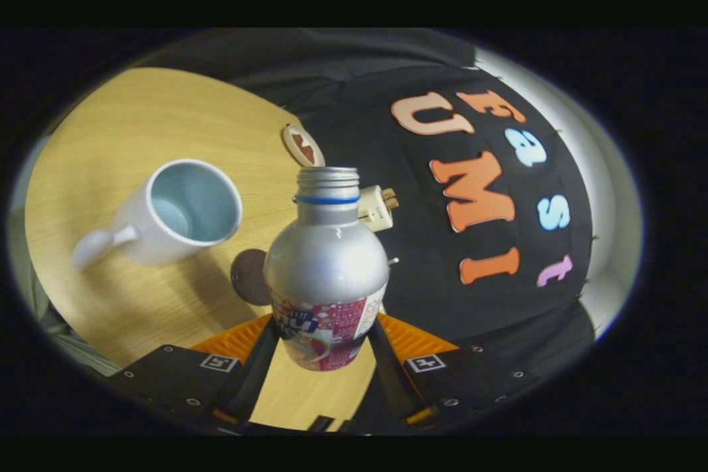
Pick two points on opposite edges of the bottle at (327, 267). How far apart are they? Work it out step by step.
Real size ~ 5.7 cm
Edge pixels: (271, 245), (385, 291)
Apparent size = sqrt((385 - 271)**2 + (291 - 245)**2) = 123 px
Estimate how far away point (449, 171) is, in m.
0.631
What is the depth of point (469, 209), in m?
0.642
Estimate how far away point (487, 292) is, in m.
0.673
